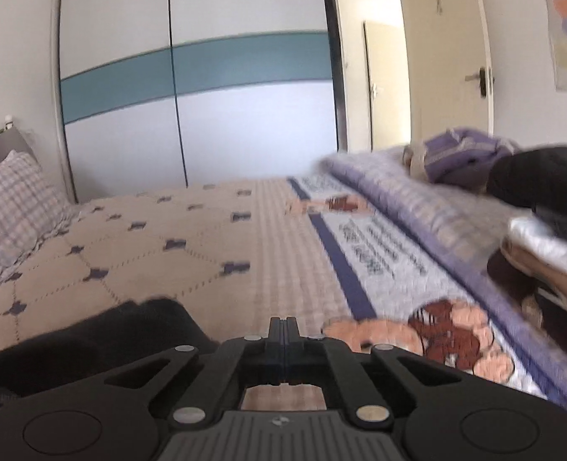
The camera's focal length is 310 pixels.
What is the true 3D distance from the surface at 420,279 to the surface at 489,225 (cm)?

17.8 cm.

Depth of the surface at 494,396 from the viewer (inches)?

2.1 in.

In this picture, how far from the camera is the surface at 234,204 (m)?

0.956 m.

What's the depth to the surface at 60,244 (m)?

0.760 m.

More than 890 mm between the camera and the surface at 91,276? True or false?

False.

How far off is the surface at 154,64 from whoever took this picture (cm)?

145.1 cm.

